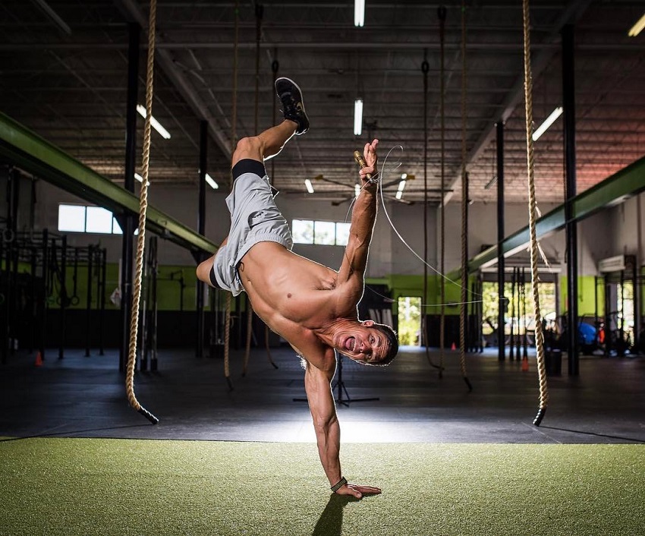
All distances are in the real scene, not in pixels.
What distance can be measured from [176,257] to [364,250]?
17.6 m

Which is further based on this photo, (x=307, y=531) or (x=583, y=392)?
(x=583, y=392)

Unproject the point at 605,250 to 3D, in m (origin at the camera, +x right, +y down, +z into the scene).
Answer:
(9.93, -0.60, 20.69)

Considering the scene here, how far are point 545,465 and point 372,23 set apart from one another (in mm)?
8380

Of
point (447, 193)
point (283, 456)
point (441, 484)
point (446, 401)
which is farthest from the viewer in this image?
point (447, 193)

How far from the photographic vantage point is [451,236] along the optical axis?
21.1m

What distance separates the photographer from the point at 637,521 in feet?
7.71

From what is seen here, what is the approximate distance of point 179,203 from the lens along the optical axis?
19.7m

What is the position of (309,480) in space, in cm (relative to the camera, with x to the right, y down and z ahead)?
(-6, 105, 292)

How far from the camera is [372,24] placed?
9828 mm

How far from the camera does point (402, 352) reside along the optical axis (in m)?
15.6

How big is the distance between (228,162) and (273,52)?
7.30 meters

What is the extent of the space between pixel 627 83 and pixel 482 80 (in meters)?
2.89

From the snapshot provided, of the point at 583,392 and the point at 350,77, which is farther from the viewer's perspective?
the point at 350,77

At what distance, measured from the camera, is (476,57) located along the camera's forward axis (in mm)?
11125

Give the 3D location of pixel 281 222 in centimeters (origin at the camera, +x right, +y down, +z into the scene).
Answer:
(-20, -23, 295)

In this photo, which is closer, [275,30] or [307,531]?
[307,531]

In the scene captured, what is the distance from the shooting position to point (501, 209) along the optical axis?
13.1 m

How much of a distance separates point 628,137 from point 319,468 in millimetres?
14945

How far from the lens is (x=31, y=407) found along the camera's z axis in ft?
17.4

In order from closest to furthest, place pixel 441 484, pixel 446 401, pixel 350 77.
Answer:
1. pixel 441 484
2. pixel 446 401
3. pixel 350 77

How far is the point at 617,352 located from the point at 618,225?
686 centimetres

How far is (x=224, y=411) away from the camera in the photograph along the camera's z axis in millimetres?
5258
